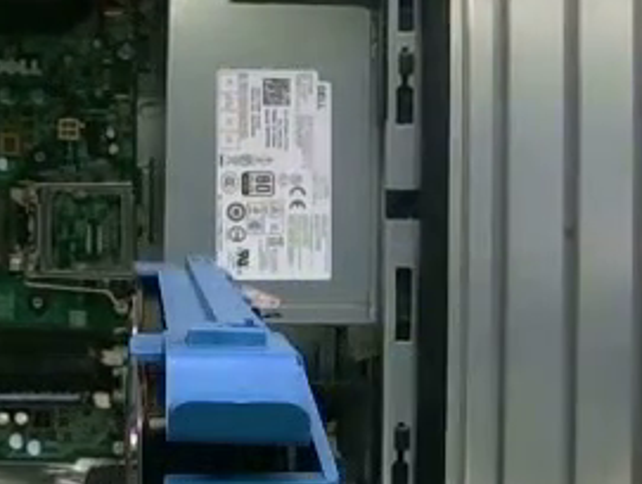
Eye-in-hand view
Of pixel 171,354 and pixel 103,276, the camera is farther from pixel 103,276.
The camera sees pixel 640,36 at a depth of 55.1 centimetres.
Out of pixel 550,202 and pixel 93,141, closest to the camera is pixel 93,141.
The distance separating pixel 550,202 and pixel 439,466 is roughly 22.9 centimetres.
